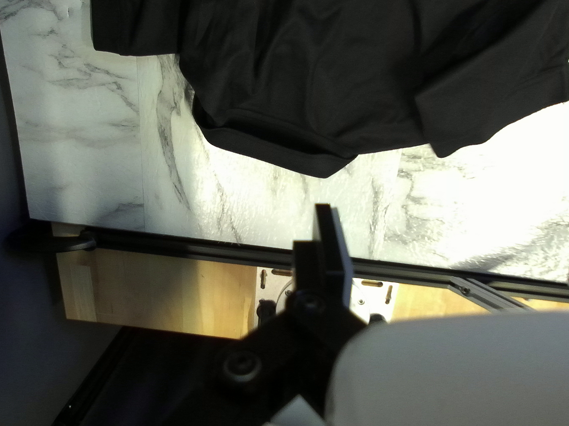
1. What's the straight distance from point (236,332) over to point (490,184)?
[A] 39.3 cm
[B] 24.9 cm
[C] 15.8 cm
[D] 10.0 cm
A
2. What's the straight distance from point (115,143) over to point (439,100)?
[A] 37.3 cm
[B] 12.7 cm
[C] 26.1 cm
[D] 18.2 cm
A
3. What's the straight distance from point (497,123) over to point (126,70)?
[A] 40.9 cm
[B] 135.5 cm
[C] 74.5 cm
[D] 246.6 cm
A
